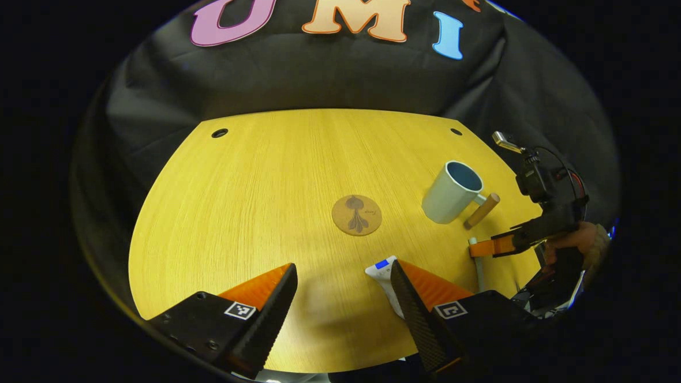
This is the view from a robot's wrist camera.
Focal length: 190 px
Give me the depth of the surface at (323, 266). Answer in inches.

About 8.1in

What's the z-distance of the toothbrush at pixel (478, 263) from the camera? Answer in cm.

About 19.9cm

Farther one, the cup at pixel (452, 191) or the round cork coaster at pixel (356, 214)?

The round cork coaster

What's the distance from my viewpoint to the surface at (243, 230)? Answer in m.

About 0.229m

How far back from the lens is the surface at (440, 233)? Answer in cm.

About 25.0cm

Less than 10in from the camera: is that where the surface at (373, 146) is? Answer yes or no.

No

